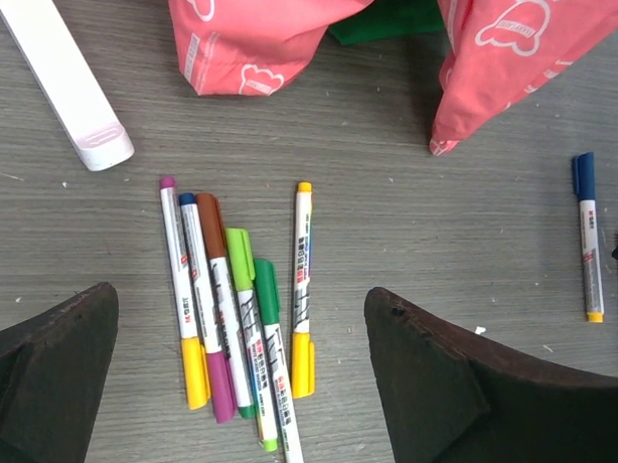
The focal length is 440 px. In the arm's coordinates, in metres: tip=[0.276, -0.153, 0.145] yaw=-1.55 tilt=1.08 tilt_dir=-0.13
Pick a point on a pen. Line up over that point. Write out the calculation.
Pen: pixel (192, 349)
Where the gripper would land: (190, 310)
Offset right in the image ~ 0.003 m
Offset up in the image ~ -0.023 m
Image right, in the arm's axes = (cos(yaw), sin(yaw)) = (cos(-1.55), sin(-1.55)) = (0.021, -1.000)
Image up, in the arm's axes = (-sin(yaw), cos(yaw)) = (1.000, 0.021)
Move = offset right * image right + offset up * image up = 0.003 * (0.021, -1.000) + (-0.023) * (1.000, 0.021) = (-0.023, -0.003) m
Goal = tip + move = (0.276, -0.153) + (-0.023, -0.003) = (0.253, -0.156) m
Length of the move = sqrt((-0.023)**2 + (-0.003)**2) = 0.023 m
Lined up before moving (within 0.02 m)? 0.023 >= 0.02, so no
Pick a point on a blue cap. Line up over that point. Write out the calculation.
Blue cap: pixel (584, 161)
Where the gripper would land: (190, 310)
Offset right in the image ~ 0.323 m
Offset up in the image ~ 0.123 m
Image right, in the arm's axes = (cos(yaw), sin(yaw)) = (cos(-1.55), sin(-1.55)) = (0.021, -1.000)
Image up, in the arm's axes = (-sin(yaw), cos(yaw)) = (1.000, 0.021)
Move = offset right * image right + offset up * image up = 0.323 * (0.021, -1.000) + 0.123 * (1.000, 0.021) = (0.130, -0.320) m
Goal = tip + move = (0.276, -0.153) + (0.130, -0.320) = (0.406, -0.473) m
Length of the move = sqrt(0.130**2 + (-0.320)**2) = 0.345 m
Lined up before moving (within 0.02 m)? 0.345 >= 0.02, so no
